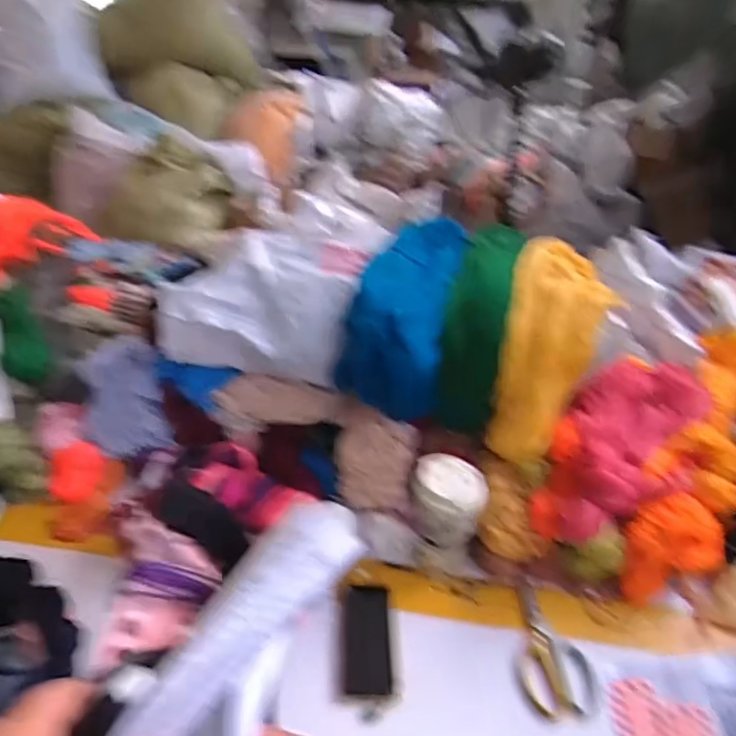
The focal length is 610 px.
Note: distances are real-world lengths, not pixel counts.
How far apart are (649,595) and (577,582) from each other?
10.3cm

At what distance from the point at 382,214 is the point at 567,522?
70.92 inches

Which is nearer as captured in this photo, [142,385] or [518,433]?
[518,433]

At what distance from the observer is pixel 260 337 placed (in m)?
0.973

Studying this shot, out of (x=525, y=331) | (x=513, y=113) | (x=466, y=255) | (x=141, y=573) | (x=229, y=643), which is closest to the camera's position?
(x=229, y=643)

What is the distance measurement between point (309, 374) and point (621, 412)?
19.99 inches

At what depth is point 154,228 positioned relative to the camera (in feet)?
7.446

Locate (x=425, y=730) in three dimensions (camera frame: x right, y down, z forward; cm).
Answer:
(7.2, 44.8, 75.6)

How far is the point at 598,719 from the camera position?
0.766m

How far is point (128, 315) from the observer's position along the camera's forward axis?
1.195 m

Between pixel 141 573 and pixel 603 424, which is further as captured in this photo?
pixel 603 424

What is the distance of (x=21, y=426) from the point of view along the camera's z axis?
3.334ft

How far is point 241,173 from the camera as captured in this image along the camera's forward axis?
2589 mm

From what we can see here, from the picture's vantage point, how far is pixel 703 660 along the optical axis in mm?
787

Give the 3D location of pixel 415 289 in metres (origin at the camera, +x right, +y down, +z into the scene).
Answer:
(0.073, -0.122, 0.944)

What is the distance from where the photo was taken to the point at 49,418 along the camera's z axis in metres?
1.044

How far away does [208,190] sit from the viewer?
2.432 metres

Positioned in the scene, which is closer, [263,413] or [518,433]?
[518,433]

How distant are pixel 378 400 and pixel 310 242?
35.3cm

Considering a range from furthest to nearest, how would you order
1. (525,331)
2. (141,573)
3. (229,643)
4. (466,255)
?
1. (466,255)
2. (525,331)
3. (141,573)
4. (229,643)

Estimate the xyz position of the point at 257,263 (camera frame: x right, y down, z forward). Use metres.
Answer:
(-0.183, -0.173, 1.010)

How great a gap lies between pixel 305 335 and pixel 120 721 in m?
0.706

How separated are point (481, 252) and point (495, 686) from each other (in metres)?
0.647
